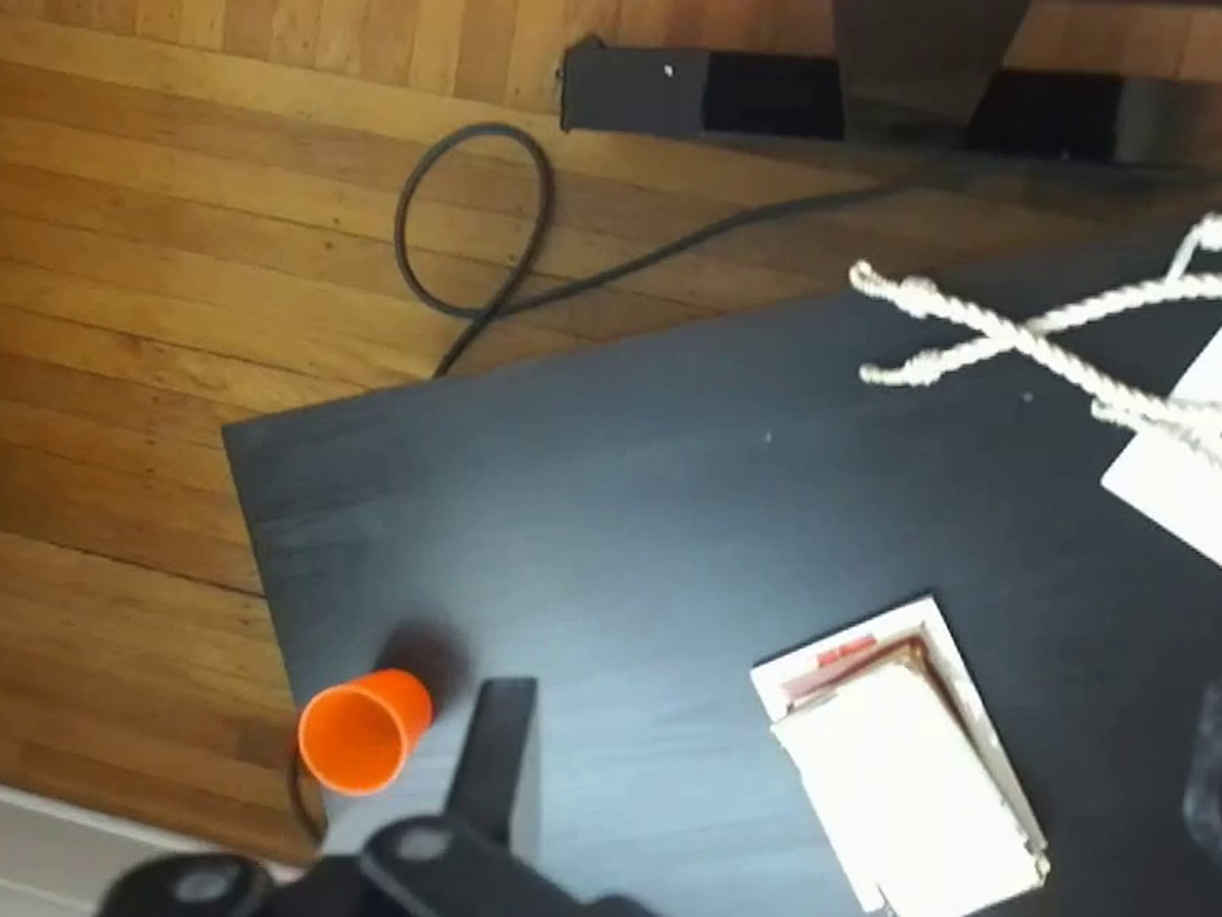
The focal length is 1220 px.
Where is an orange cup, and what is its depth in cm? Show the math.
Location: (365, 718)
Edge pixels: (301, 758), (431, 712)
Size in pixels = √((431 − 301)² + (758 − 712)²) = 138 px
Physical size ≈ 9.4 cm
Depth = focal length × physical size ÷ size in pixels = 1220 × 9.4 ÷ 138 = 83.1 cm
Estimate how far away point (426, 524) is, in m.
0.87
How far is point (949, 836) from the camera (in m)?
0.80
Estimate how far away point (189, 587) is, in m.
1.48
